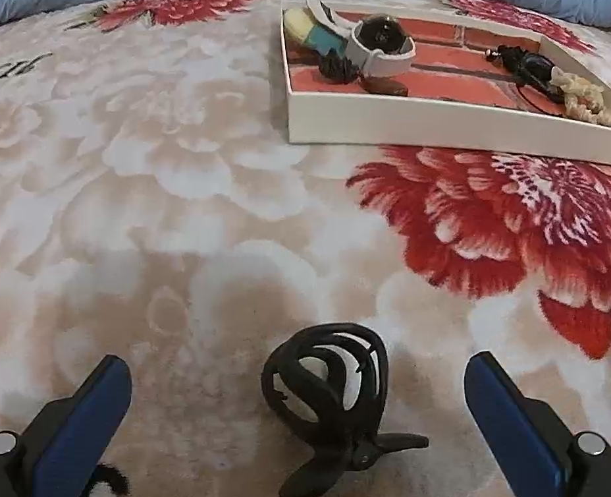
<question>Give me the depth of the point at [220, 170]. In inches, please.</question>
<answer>8.7 inches.</answer>
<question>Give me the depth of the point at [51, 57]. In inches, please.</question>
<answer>14.8 inches.</answer>
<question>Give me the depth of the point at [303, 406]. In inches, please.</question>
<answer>5.1 inches.</answer>
